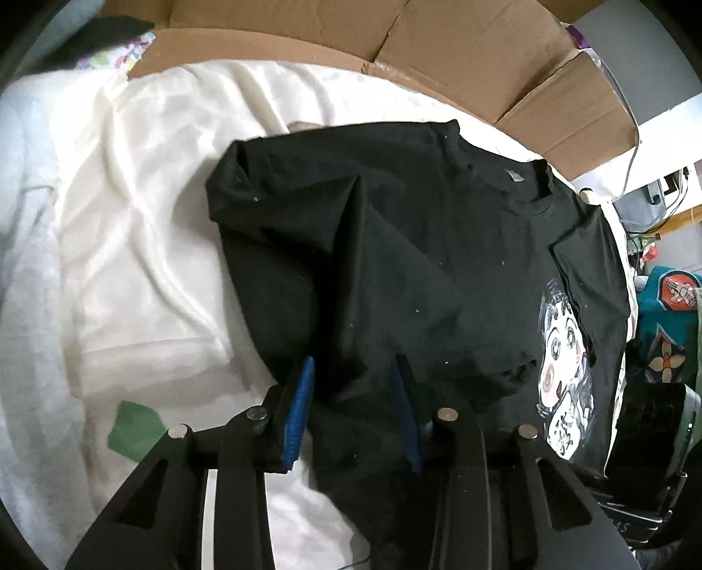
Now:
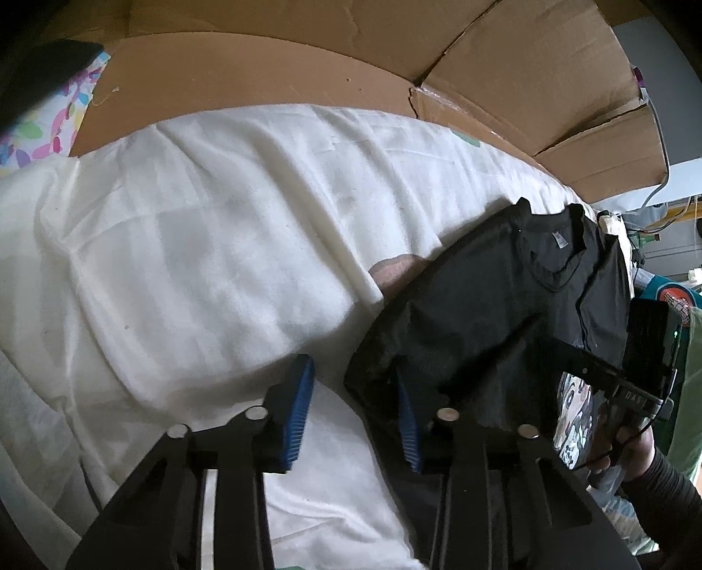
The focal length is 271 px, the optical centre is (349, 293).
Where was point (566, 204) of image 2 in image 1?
[529, 160]
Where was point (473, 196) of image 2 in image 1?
[398, 112]
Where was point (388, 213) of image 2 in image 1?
[309, 100]
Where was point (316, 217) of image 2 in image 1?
[257, 95]
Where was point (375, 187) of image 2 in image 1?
[303, 89]
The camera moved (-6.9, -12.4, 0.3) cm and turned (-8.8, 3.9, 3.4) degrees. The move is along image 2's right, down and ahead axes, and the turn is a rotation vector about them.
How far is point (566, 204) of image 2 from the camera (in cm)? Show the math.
Same point in image 1: (529, 160)
Lens distortion: too large to triangulate
Estimated depth ≈ 24.7 cm
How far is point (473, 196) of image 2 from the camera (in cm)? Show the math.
Same point in image 1: (398, 112)
Lens distortion: too large to triangulate
Estimated depth ≈ 17.2 cm
